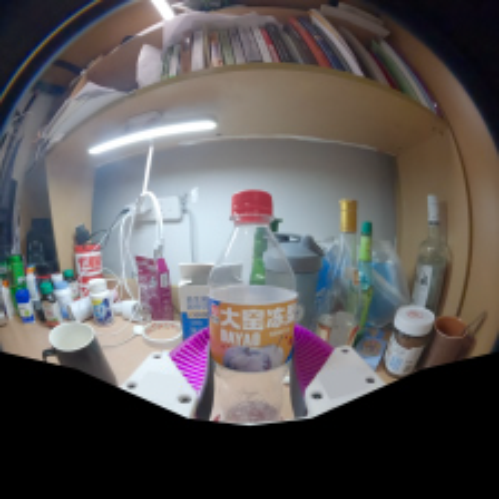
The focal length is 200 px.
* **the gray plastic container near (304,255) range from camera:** 271 millimeters.
